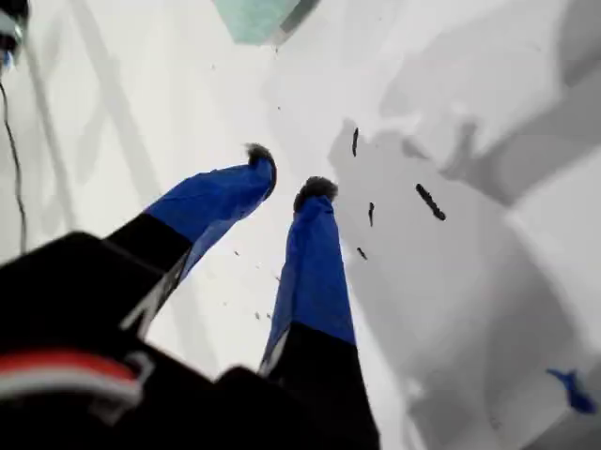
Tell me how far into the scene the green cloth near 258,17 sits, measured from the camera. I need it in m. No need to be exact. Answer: approx. 0.22 metres
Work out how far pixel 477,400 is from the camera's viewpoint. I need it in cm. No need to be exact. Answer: approx. 17 centimetres
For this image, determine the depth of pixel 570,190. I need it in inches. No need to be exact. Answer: approx. 5 inches
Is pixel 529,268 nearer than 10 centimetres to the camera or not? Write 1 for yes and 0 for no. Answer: 0
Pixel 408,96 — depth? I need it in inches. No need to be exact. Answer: approx. 7 inches
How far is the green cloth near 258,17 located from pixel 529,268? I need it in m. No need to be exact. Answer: approx. 0.16 metres
